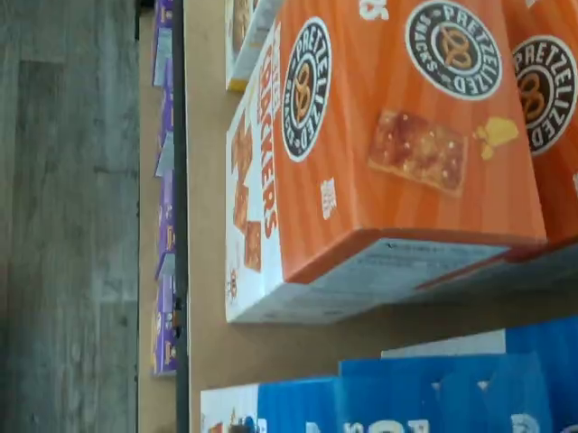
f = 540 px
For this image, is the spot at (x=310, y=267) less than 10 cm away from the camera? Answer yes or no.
No.

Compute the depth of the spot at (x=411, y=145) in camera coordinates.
About 17.7 cm.

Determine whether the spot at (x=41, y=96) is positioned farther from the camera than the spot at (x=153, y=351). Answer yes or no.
Yes.

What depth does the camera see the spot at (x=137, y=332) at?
About 101.2 cm.

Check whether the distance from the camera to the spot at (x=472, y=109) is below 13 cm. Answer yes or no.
No.

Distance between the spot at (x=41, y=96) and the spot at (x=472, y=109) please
About 110.2 cm.

